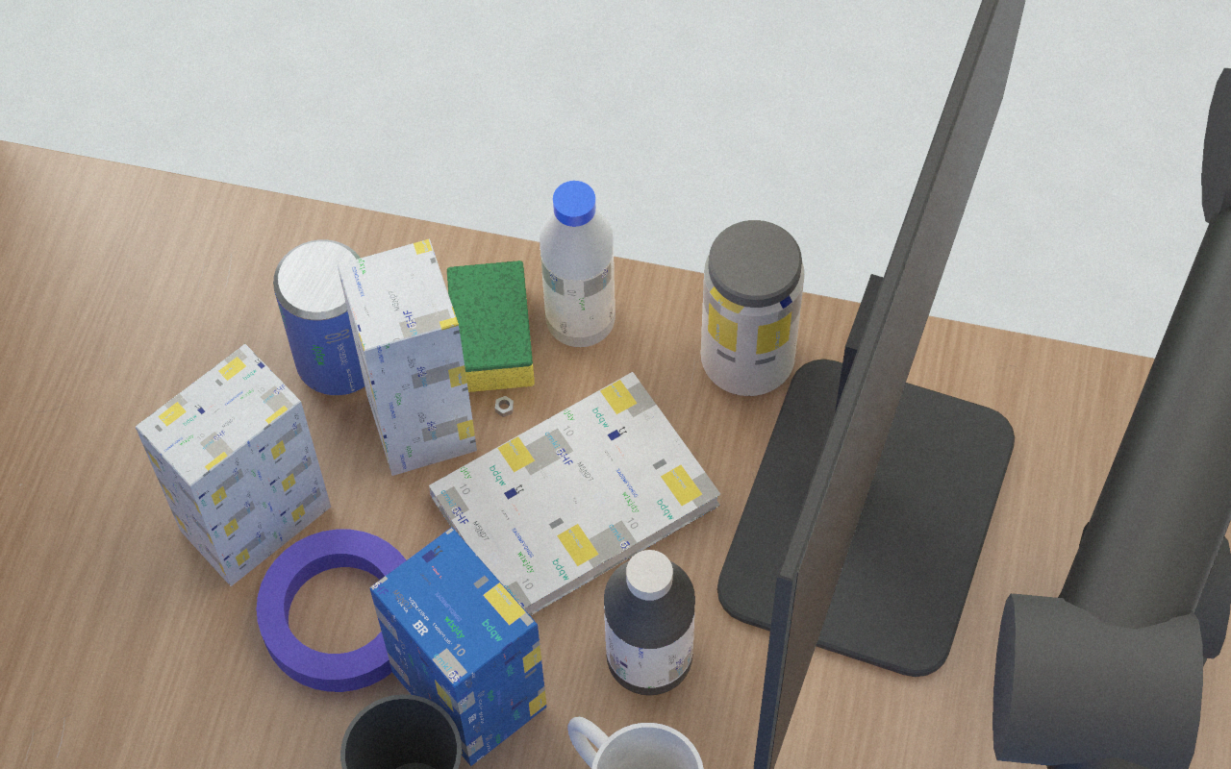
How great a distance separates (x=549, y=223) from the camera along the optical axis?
63.96 inches

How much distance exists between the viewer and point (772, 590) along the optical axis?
5.331 feet

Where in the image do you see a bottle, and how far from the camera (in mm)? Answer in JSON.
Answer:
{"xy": [577, 267], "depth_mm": 1630}

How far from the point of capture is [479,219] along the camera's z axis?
265.7 centimetres

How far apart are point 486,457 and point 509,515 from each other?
50mm

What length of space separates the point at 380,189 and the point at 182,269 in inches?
36.30

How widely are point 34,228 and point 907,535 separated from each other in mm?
715

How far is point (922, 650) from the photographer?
1.602 meters

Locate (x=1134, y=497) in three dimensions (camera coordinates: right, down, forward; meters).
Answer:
(0.255, 0.056, 1.129)

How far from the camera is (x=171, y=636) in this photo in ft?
5.331

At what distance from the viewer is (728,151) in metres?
2.697

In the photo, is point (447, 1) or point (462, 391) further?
point (447, 1)

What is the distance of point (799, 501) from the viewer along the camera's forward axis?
165.8 centimetres

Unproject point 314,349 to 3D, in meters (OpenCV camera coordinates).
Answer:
(-0.216, -0.025, 1.649)

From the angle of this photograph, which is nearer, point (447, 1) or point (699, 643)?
point (699, 643)

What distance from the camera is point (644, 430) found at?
5.499 ft

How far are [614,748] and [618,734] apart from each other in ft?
0.059

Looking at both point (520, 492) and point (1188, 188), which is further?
point (1188, 188)

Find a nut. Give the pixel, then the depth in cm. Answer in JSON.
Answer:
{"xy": [502, 402], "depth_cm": 170.7}
